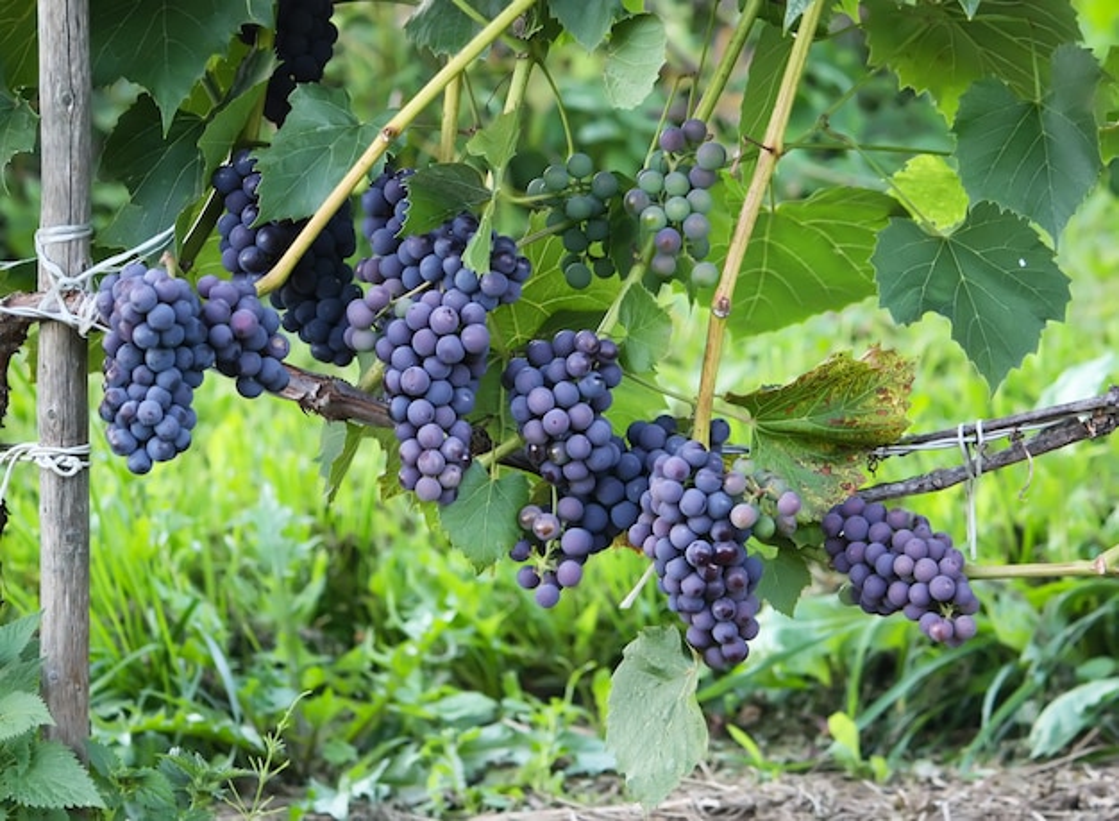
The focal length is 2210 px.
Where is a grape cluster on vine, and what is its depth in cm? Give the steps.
Position in the image: (429, 331)
Edges: (408, 170), (440, 503)
Apparent span = √((440 − 408)² + (503 − 170)²) = 335 px
Actual span ≈ 19.4 cm
Depth = focal length × actual span ÷ apparent span = 2210 × 19.4 ÷ 335 = 128.0 cm
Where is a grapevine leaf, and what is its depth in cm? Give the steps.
Position in the image: (1034, 143)
Edges: (1000, 204), (1084, 50)
Apparent span = √((1084 − 1000)² + (204 − 50)²) = 175 px
Actual span ≈ 10.9 cm
Depth = focal length × actual span ÷ apparent span = 2210 × 10.9 ÷ 175 = 137.7 cm
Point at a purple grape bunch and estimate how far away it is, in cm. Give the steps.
Position in the image: (701, 548)
Edges: (674, 435), (730, 666)
Apparent span = √((730 − 674)² + (666 − 435)²) = 238 px
Actual span ≈ 13.6 cm
Depth = focal length × actual span ÷ apparent span = 2210 × 13.6 ÷ 238 = 126.3 cm
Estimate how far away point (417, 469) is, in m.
1.287
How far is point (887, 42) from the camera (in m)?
1.531
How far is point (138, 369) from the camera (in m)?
1.227
